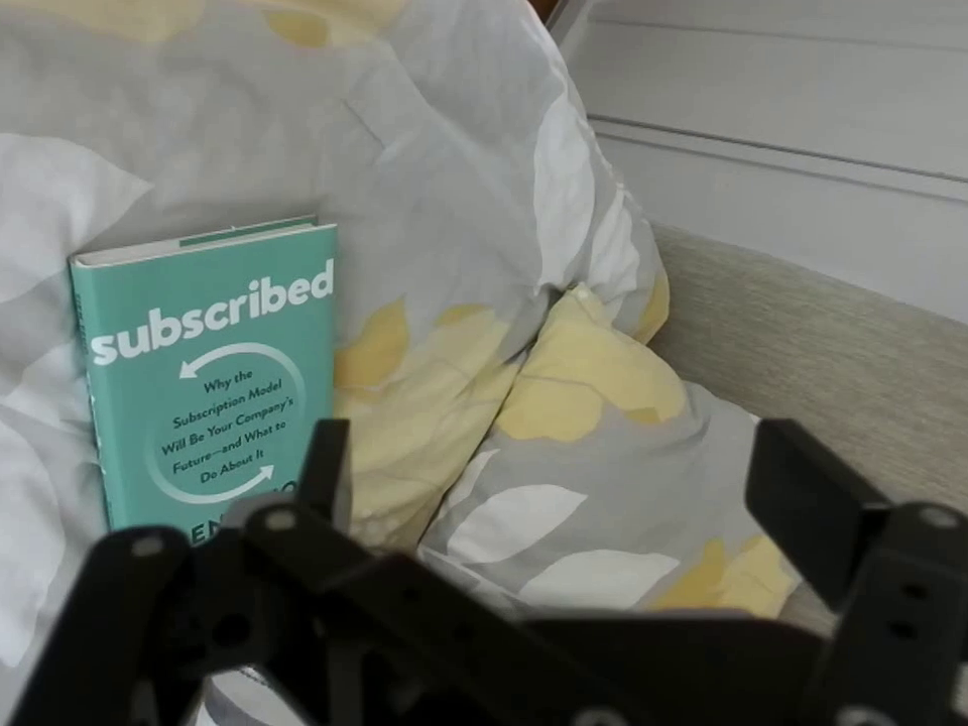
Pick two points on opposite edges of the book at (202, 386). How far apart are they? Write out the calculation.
Real size ≈ 16.2 cm
Edges: (90, 404), (333, 367)
Size in pixels = √((333 − 90)² + (404 − 367)²) = 246 px
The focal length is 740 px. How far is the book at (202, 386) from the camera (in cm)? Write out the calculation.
Depth = focal length × real size ÷ size in pixels = 740 × 16.2 ÷ 246 = 48.7 cm
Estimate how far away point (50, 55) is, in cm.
34.6
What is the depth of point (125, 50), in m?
0.363
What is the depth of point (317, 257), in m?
0.476
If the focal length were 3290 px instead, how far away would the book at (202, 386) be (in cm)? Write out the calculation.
Depth = focal length × real size ÷ size in pixels = 3290 × 16.2 ÷ 246 = 216.7 cm
